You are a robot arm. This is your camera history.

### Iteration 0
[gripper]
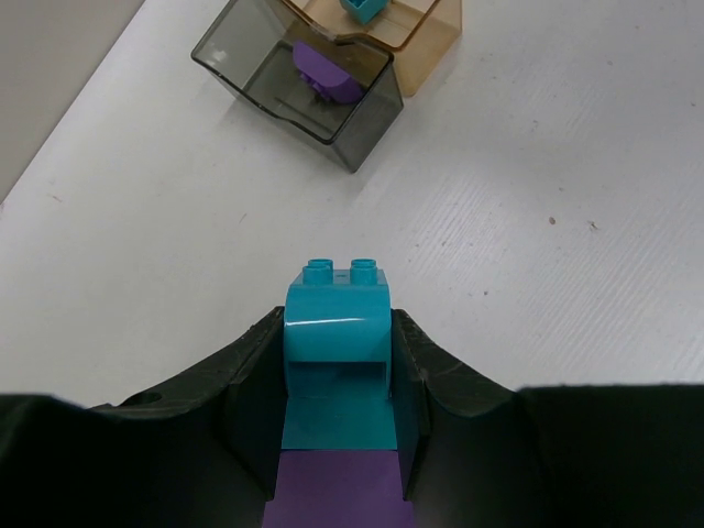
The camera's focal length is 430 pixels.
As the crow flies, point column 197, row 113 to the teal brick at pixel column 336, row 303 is 364 mm.
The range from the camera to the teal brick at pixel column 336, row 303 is 131 mm.
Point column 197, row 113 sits 420 mm from the camera.
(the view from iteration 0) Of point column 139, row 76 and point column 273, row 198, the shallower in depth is point column 273, row 198.

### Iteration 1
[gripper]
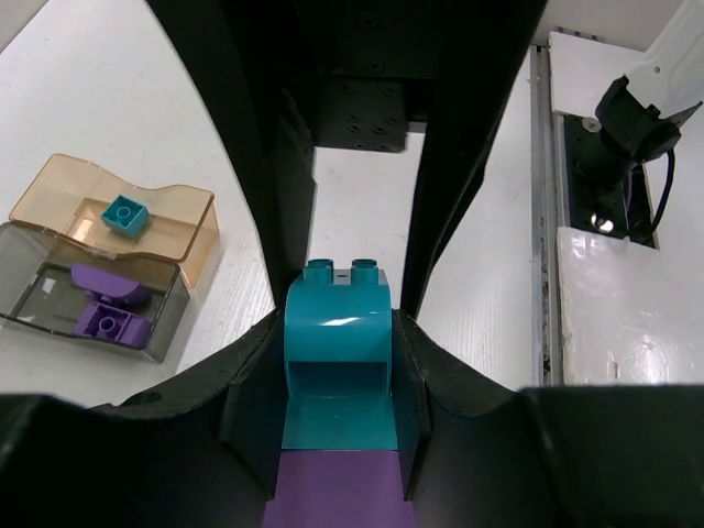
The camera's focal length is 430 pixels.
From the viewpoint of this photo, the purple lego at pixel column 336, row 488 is 144 mm away.
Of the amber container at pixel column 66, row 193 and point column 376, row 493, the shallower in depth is point column 376, row 493.

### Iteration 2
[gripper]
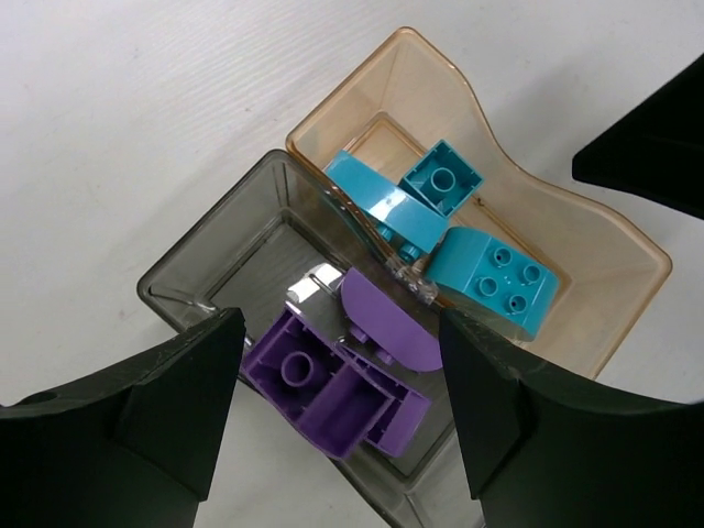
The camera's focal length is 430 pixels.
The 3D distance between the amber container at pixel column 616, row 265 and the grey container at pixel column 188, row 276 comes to 198 mm.
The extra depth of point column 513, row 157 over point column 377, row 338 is 62 mm.
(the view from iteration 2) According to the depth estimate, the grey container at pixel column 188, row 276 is 184 mm from the camera.
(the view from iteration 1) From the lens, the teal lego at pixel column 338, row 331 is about 125 mm away.
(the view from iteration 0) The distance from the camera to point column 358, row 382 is 138 mm.
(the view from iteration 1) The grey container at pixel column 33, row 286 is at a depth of 408 mm.
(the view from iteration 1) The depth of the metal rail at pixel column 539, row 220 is 532 mm.
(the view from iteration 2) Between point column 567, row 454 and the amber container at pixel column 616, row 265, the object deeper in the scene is the amber container at pixel column 616, row 265.
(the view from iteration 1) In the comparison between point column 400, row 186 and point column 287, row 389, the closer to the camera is point column 287, row 389.
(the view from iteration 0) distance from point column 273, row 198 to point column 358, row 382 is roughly 269 mm
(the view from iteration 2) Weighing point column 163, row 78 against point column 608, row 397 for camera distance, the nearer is point column 608, row 397.
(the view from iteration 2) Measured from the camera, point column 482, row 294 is 193 mm away.
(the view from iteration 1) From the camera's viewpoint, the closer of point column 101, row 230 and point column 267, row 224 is point column 267, row 224.
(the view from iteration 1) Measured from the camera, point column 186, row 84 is 555 mm away.
